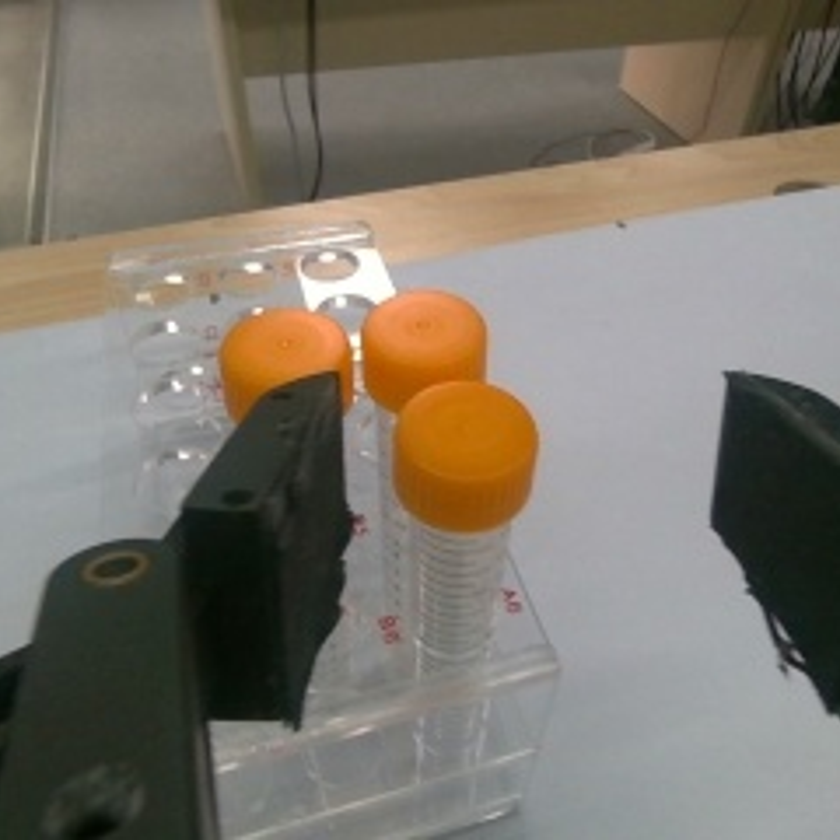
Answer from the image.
1. If the orange-capped tube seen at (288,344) were moved halfway toward the orange cap seen at (467,428), would it then be right of the orange cap seen at (467,428) in the camera's view?
no
2. If the picture were mirrored vertically, on which side of the orange cap seen at (467,428) would the orange-capped tube show up, right or left?
left
